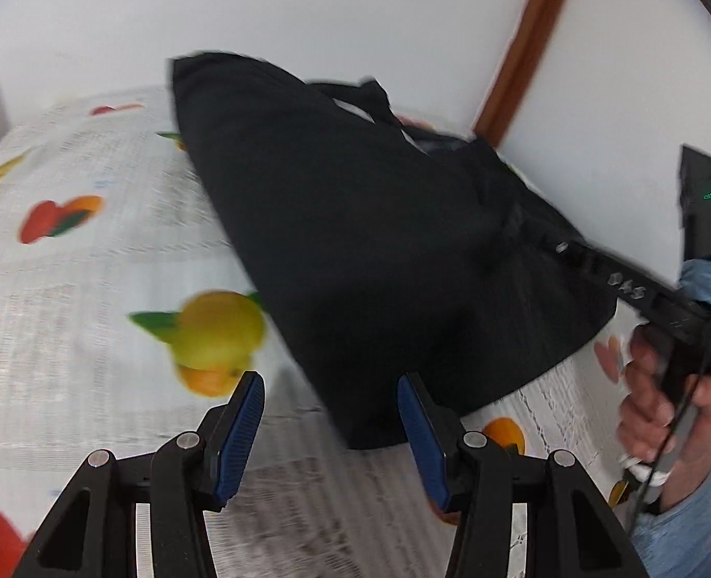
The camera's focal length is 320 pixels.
What depth does the camera see the surface at [141, 387] at, in m?
=> roughly 0.114 m
What depth does the camera see the surface at [519, 436] at, in m?
=> roughly 0.159 m
What depth does the camera see the surface at [165, 206] at, in m?
=> roughly 0.192 m
What depth does the camera see the surface at [505, 130] at, in m?
=> roughly 0.646 m
What depth does the camera see the surface at [429, 478] at, in m?
=> roughly 0.073 m
What depth does the camera see the surface at [334, 390] at, in m?
=> roughly 0.136 m
the camera and the surface at [275, 274] less than 0.2 m apart? Reply YES or NO.
=> YES
Can you measure the surface at [165, 206] to the surface at [141, 387], in m?
=> roughly 0.136 m
